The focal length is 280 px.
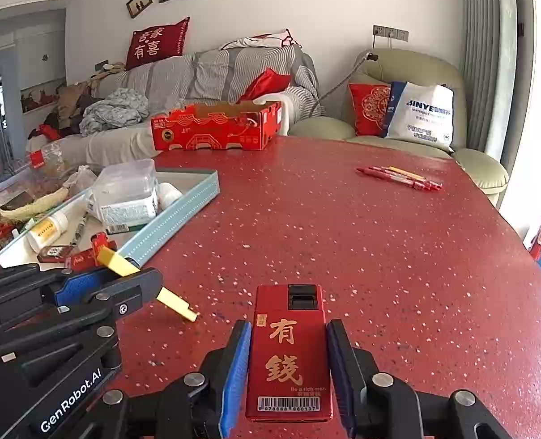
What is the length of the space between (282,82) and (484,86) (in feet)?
3.831

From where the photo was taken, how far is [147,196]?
273 millimetres

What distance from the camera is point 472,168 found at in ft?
2.850

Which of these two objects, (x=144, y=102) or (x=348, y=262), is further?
(x=144, y=102)

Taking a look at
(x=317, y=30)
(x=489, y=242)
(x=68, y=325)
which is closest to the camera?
(x=68, y=325)

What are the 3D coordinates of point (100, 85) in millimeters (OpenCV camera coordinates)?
(-1690, -1398, 2141)

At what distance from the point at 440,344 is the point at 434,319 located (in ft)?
0.090

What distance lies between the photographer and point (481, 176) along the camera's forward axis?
2.733 ft

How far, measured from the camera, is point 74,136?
180.9 centimetres

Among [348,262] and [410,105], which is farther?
[410,105]

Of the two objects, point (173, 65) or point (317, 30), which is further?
point (173, 65)

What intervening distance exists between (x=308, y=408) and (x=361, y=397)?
1.19 inches

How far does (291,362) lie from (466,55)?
2.137 meters

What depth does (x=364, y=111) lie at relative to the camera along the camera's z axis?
1343mm

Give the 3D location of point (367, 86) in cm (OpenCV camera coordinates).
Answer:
(53.2, -78.2, 138.1)

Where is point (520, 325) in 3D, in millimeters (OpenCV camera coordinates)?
(243, 93, 170)

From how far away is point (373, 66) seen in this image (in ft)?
4.697

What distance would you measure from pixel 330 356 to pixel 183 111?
0.822 m

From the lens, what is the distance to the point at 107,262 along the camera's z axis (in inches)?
5.12

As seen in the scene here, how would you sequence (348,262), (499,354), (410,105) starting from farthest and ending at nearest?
(410,105), (348,262), (499,354)

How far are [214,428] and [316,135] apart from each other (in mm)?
1164

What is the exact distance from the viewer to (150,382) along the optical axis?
15.3 cm

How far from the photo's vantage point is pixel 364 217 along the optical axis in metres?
0.344
